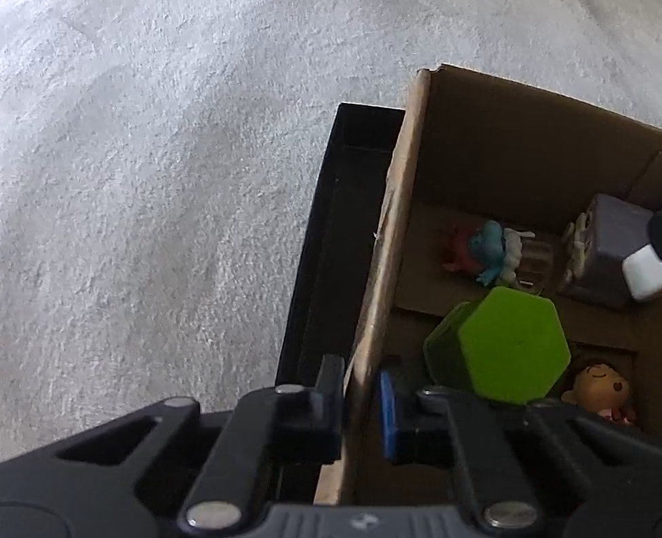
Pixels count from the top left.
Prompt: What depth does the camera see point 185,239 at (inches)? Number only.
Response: 10.9

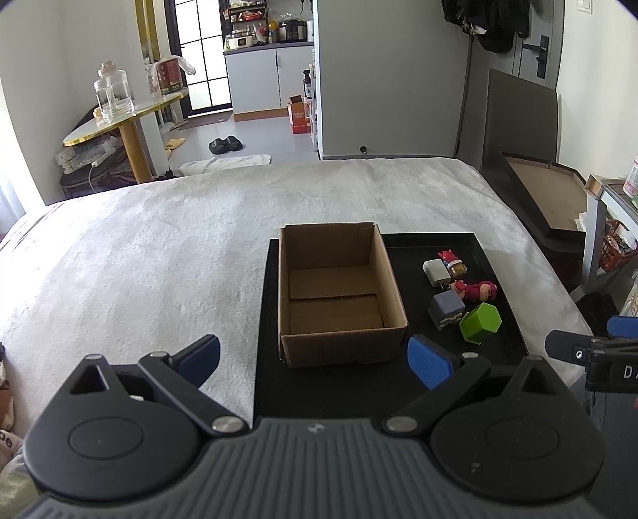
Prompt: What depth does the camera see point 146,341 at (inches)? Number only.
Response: 16.9

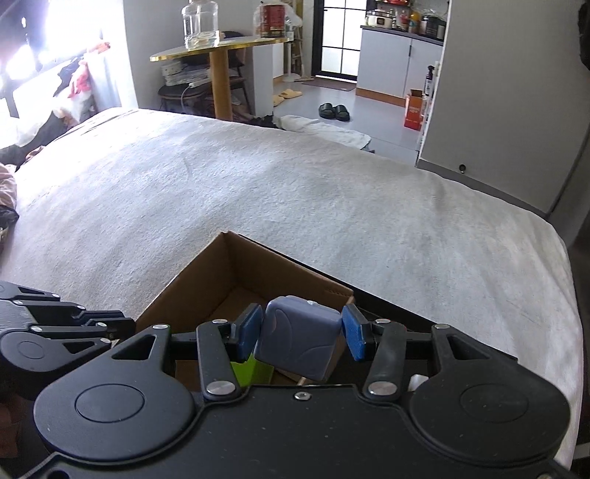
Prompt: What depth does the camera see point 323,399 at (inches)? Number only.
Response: 2.1

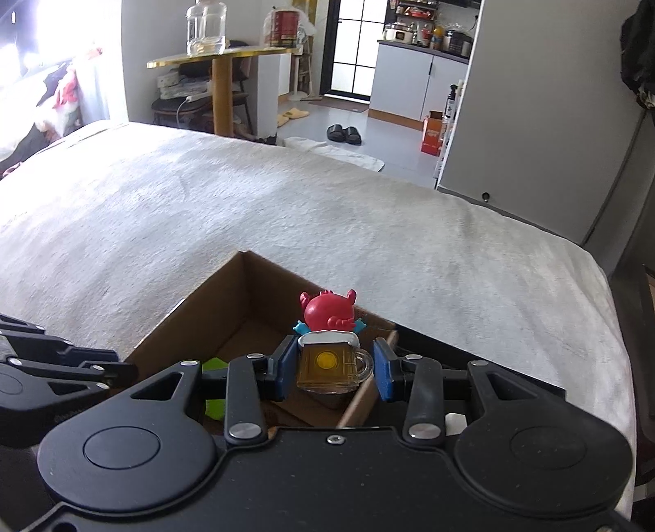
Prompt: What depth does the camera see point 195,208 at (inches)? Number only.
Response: 19.3

